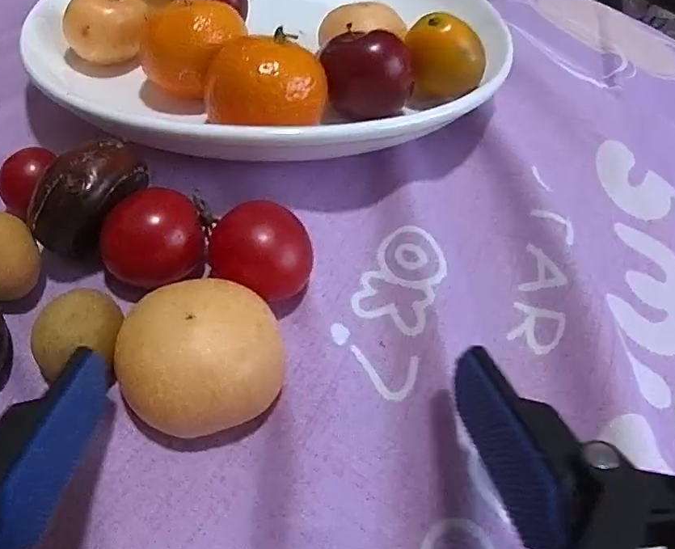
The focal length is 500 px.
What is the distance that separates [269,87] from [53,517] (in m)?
0.151

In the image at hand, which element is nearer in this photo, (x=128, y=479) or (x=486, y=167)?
(x=128, y=479)

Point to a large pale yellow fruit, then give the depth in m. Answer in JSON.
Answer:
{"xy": [200, 357], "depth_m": 0.110}

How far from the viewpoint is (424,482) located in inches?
4.92

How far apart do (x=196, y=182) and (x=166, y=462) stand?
4.24 inches

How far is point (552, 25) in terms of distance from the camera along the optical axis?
1.106 feet

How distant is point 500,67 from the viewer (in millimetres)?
202

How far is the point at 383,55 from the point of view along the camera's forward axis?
0.178 meters

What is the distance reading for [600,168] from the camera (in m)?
0.220

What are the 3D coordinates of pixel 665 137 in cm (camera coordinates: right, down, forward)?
(21.1, -7.9, 25.6)

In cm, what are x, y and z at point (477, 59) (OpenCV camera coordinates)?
(6.3, -9.1, 19.5)

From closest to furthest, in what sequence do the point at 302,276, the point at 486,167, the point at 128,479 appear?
the point at 128,479
the point at 302,276
the point at 486,167

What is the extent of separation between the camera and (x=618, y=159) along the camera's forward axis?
22.8 centimetres

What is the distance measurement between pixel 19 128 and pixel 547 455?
240mm

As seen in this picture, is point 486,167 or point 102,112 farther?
point 486,167

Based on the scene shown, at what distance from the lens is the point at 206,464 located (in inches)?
4.80

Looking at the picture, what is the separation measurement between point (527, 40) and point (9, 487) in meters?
0.345

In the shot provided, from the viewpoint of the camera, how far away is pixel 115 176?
0.447 feet
